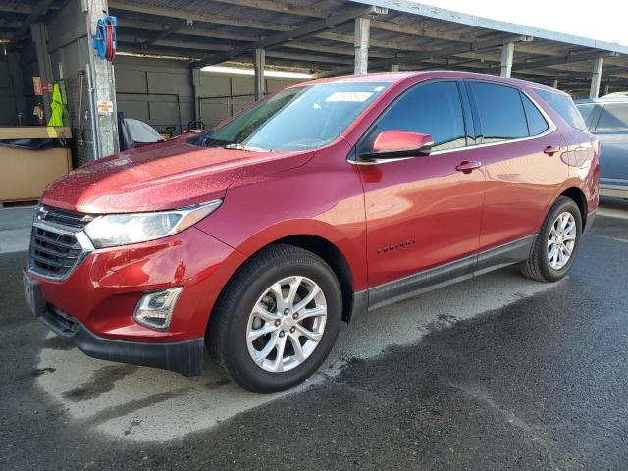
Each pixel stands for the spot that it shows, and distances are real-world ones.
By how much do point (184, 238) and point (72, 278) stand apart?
606 millimetres

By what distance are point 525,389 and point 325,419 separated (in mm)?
1219

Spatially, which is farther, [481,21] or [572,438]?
[481,21]

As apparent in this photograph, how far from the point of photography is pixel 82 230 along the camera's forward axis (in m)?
2.39

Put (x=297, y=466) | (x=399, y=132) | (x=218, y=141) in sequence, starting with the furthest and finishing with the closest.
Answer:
(x=218, y=141), (x=399, y=132), (x=297, y=466)

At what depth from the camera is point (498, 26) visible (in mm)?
11508

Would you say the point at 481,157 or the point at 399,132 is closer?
the point at 399,132

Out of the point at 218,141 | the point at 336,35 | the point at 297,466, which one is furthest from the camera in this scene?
the point at 336,35

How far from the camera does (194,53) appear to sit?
17.7 metres

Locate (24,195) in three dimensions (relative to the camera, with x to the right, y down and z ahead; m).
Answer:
(-4.86, -0.67, 8.20)

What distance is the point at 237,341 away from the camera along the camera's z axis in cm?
252

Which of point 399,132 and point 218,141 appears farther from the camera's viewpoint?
point 218,141

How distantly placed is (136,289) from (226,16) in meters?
10.9

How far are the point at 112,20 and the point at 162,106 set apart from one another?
13.8m

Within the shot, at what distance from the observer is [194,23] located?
12555 mm

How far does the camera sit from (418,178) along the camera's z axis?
10.5 feet

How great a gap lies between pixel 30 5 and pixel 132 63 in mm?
8613

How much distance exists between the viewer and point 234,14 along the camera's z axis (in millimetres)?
11398

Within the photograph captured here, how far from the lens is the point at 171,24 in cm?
1259

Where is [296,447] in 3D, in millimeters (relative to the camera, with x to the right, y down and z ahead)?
(-82, 1010, 2326)

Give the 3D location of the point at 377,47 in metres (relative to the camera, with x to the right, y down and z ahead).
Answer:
(2.03, -6.02, 15.67)

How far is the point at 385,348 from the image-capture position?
11.0ft

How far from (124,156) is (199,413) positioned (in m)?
1.85
